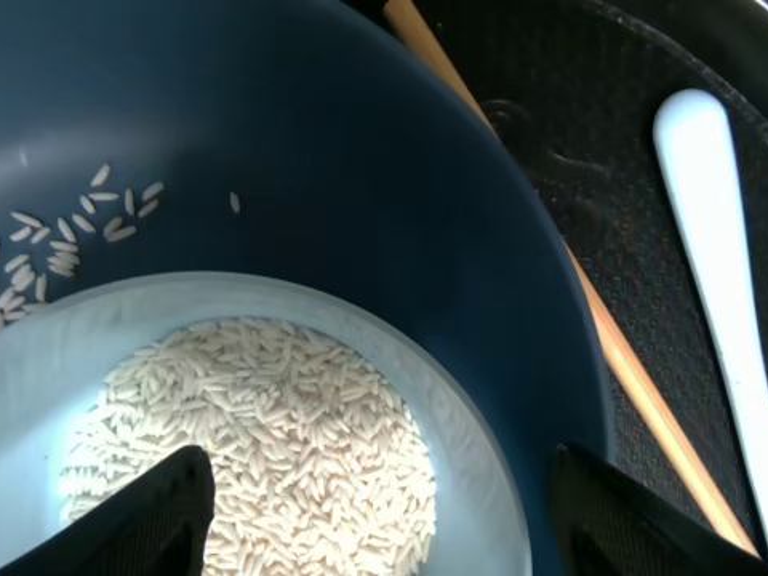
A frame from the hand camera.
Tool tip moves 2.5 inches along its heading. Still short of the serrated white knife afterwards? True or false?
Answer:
true
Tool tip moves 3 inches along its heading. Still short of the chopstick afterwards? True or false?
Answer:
false
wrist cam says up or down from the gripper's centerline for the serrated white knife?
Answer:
The answer is up.
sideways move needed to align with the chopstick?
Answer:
Maybe 2.8 inches right.
